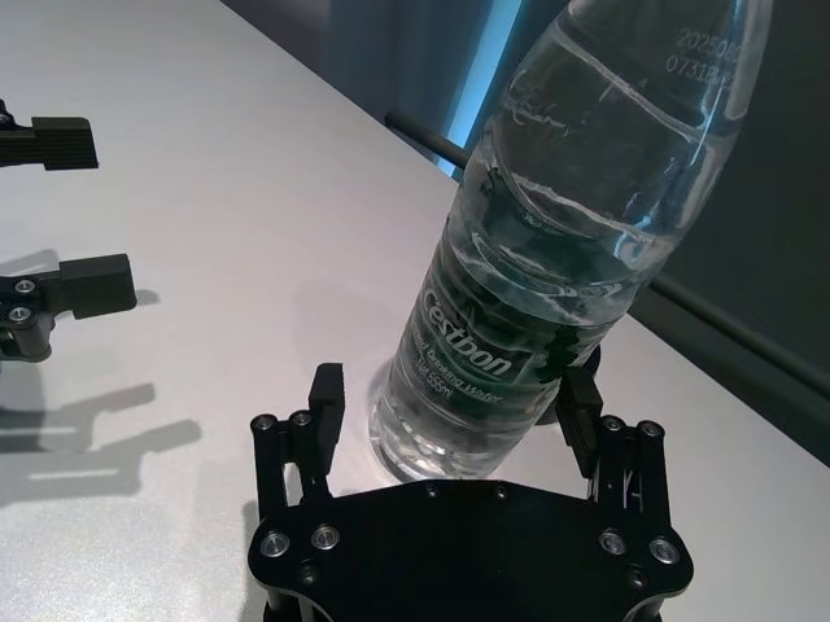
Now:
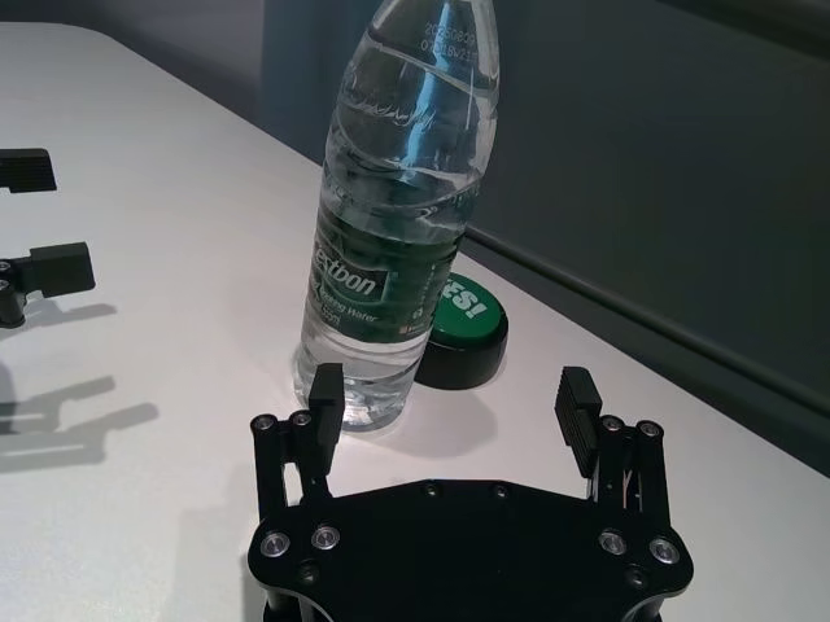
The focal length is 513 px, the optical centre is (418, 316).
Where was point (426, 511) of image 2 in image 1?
on the gripper
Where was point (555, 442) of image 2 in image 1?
hidden
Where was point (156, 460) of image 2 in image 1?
[197, 495]
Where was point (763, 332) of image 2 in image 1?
out of view
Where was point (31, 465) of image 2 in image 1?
[59, 493]
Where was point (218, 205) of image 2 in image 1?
[275, 172]
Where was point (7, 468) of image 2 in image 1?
[32, 495]
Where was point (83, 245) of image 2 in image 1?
[124, 258]
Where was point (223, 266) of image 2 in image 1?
[278, 249]
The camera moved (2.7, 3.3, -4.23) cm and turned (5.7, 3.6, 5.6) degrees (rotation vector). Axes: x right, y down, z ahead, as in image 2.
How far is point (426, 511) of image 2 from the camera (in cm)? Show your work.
Same point in image 1: it moves with the camera, so can't triangulate
Depth ~ 10.8 cm
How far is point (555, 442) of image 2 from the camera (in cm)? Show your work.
Same point in image 1: hidden, so can't triangulate
Depth ~ 29.5 cm
